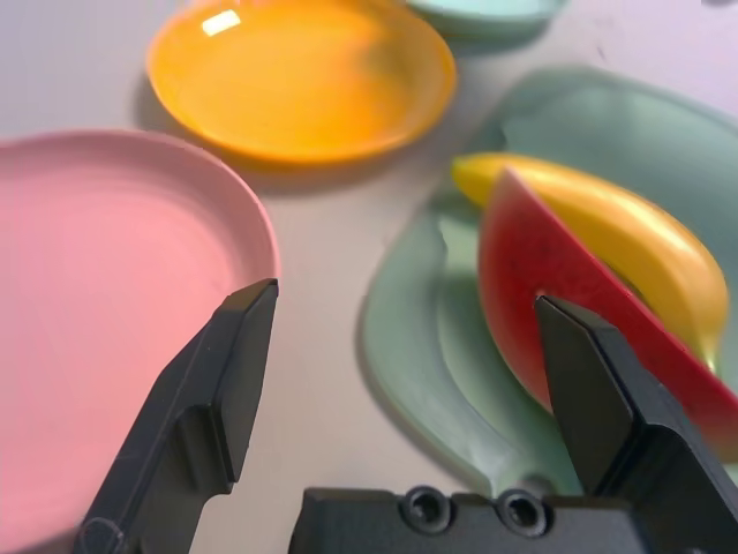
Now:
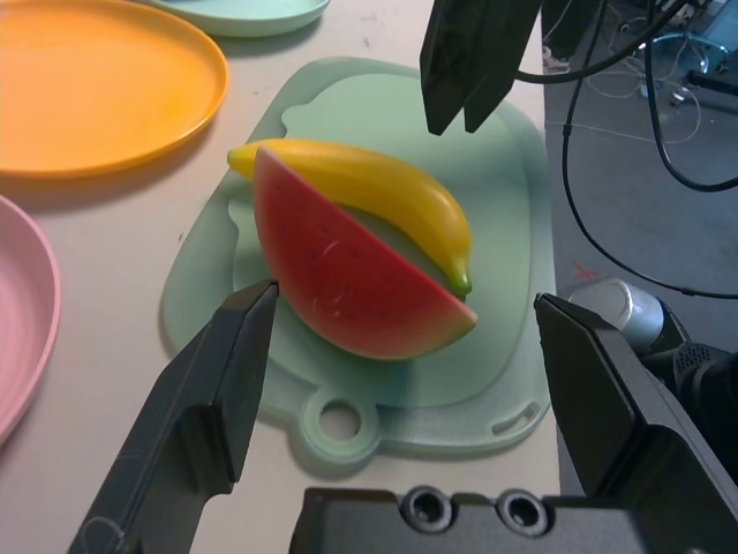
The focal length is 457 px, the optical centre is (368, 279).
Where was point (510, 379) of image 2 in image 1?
out of view
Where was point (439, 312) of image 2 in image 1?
[721, 424]
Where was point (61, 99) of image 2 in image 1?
[293, 86]
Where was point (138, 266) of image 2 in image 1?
[343, 267]
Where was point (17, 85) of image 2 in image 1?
[259, 70]
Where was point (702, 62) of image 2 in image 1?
out of view
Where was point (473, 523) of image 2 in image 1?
on the gripper
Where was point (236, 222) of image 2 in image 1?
[447, 241]
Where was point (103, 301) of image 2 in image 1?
[306, 298]
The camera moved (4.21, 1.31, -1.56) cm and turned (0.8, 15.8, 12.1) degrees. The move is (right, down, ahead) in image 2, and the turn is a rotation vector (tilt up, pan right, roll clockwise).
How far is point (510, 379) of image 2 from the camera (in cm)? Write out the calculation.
Same point in image 1: out of view, so can't triangulate
Estimated depth ≈ 22.1 cm
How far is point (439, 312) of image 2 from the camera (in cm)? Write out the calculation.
Same point in image 1: (721, 424)
Lens distortion: small
With the camera's turn undone = (721, 424) rotated by (-0.8, -15.8, -12.1) degrees = (571, 354)
Shift in x = 571 - 439 = 132 px
Pixels from centre = 571 - 368 = 203 px
Depth = (focal length * move right - pixels from centre * move ahead) / shift = (457 * 4.21 - 203 * (-1.56)) / 132 = (1923.97 - (-316.68)) / 132 = 2240.65 / 132 = 17.0 cm
